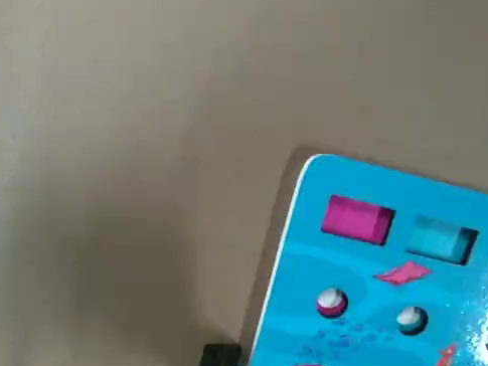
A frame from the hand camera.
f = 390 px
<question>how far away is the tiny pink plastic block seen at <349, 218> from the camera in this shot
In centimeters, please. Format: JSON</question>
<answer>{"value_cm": 14.1}</answer>
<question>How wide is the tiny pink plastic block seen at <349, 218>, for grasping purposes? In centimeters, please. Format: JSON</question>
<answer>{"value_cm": 1.3}</answer>
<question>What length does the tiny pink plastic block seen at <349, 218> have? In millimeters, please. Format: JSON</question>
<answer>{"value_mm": 24}</answer>
